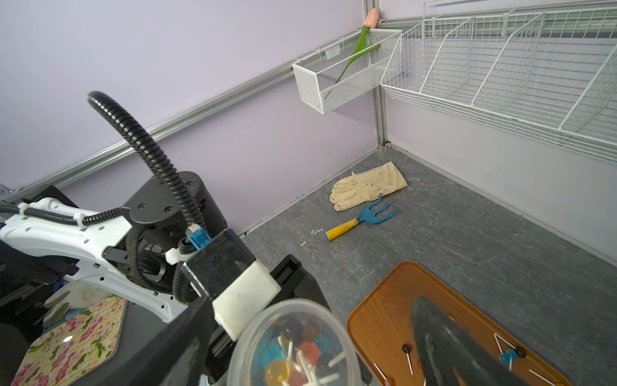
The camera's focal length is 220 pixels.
The way the cream glove must go, vertically in the frame, to land at the brown tray near (380, 330) is down.
toward the cream glove, the camera-relative depth direction for the brown tray near (380, 330): farther
